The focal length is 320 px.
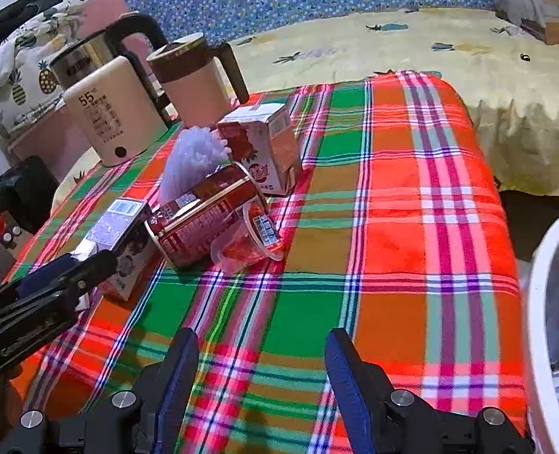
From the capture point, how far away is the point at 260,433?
0.142 metres

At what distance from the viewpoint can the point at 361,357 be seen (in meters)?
0.160

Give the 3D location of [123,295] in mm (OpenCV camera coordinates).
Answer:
(-126, 54, 234)

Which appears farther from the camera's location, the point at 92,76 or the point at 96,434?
the point at 92,76

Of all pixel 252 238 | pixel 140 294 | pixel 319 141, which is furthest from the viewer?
pixel 319 141

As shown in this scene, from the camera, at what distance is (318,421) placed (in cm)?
14.0

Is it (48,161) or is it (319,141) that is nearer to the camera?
(319,141)

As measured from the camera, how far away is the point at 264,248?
0.214 metres

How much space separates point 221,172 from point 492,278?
0.661 ft

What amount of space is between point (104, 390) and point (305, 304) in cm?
15.4

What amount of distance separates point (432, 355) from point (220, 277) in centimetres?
15.4

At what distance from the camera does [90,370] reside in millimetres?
198

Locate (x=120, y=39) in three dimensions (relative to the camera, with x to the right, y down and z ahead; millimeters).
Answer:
(-240, -303, 403)

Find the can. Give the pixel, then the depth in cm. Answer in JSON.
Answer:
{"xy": [209, 218], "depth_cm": 22.5}

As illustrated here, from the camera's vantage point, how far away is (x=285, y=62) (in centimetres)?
88.9

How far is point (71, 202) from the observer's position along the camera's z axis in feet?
1.436

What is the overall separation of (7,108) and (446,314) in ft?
4.541

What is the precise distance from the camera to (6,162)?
105.8 centimetres

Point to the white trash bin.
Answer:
[545, 307]

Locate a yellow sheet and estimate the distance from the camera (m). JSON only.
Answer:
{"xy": [477, 66], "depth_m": 0.563}
